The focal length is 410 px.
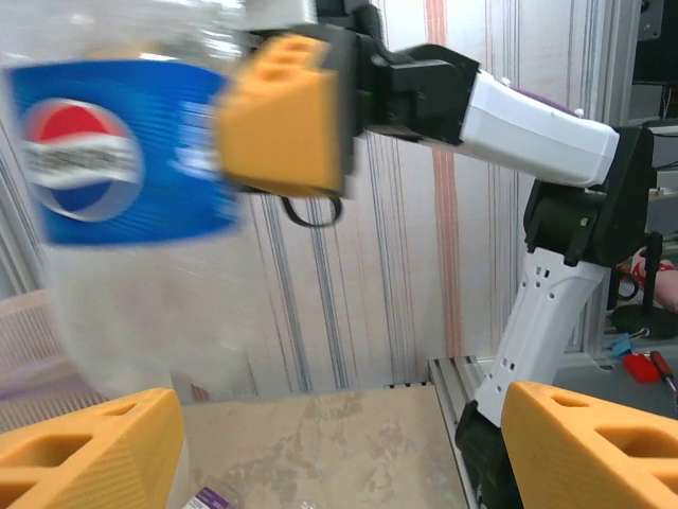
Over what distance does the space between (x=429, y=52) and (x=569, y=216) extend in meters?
0.219

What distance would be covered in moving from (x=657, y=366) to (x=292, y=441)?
61.0 cm

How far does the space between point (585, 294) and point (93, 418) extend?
0.433 meters

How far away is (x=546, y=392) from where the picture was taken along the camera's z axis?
0.083 metres

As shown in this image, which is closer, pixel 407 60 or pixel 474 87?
pixel 407 60

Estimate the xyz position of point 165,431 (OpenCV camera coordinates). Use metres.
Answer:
(-0.036, 0.038, 0.087)

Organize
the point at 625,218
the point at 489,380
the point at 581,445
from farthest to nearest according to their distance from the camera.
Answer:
1. the point at 489,380
2. the point at 625,218
3. the point at 581,445

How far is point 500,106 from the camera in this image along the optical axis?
305 millimetres

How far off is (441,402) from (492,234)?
0.300 m

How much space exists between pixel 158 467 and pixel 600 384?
2.588 feet

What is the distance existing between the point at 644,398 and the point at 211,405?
0.733 metres

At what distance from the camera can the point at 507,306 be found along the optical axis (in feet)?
2.501

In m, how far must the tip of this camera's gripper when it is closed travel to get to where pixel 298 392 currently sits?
0.799

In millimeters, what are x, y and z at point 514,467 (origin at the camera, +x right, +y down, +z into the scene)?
(39, 47, 89)

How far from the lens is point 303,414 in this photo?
71.8cm

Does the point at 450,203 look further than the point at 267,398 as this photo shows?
No

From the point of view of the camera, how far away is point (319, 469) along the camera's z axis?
23.81 inches

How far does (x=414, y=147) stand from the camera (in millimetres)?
671

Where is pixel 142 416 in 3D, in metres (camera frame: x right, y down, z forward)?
(-0.036, 0.031, 0.078)

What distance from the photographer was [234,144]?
0.109 m

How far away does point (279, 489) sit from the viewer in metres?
0.583

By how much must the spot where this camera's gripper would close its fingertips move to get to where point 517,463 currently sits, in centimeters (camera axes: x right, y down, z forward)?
(3.8, 1.1, -0.7)

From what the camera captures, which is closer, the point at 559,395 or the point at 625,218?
the point at 559,395

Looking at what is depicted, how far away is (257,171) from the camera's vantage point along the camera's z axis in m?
0.114

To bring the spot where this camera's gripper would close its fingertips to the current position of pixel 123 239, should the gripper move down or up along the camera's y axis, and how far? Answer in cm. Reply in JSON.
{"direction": "up", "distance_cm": 3.7}

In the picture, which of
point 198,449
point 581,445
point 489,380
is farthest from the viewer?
point 198,449

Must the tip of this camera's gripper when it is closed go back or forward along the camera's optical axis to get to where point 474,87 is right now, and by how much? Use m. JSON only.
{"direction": "forward", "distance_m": 0.196}
